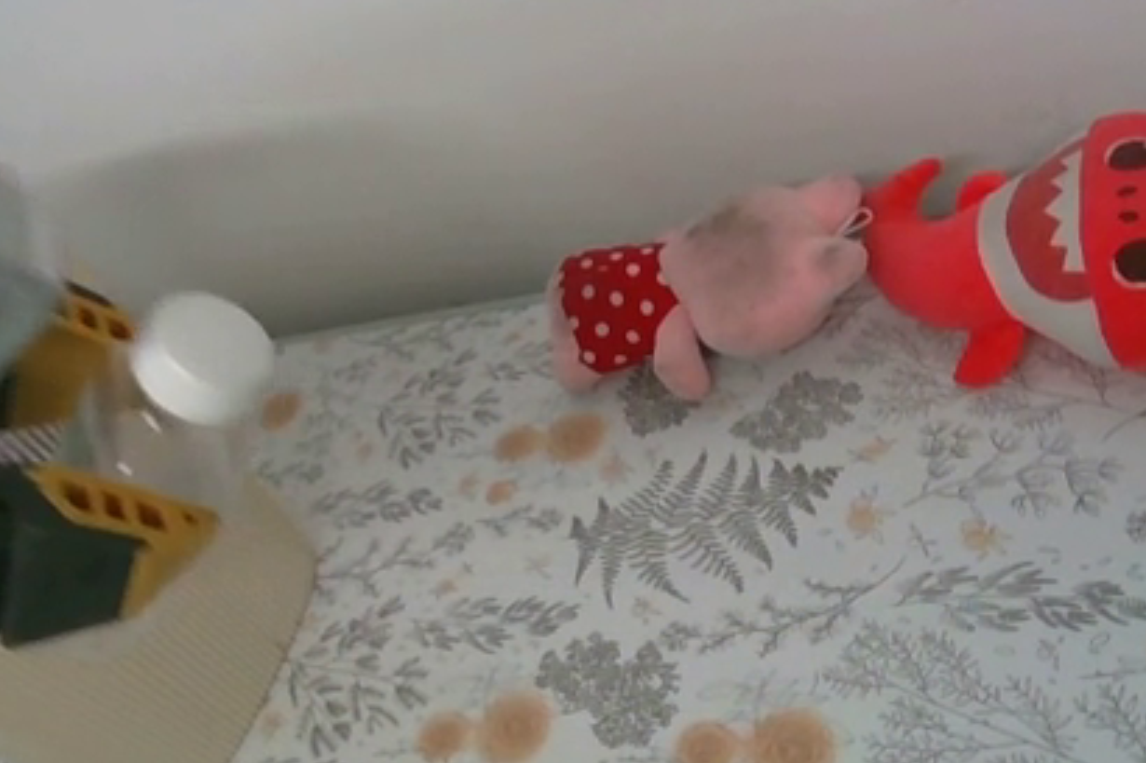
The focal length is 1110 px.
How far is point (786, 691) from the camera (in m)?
0.530
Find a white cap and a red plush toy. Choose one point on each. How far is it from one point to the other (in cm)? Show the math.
White cap: pixel (205, 356), depth ≈ 33.0 cm
Red plush toy: pixel (1119, 252), depth ≈ 50.7 cm
Difference across the image ≈ 37.5 cm
Depth difference = 50.7 − 33.0 = 17.7 cm
Straight-line distance = √(difference across the image² + depth difference²) = √(37.5² + 17.7²) = 41.5 cm
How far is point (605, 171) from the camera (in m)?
0.736
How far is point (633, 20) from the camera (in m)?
0.642
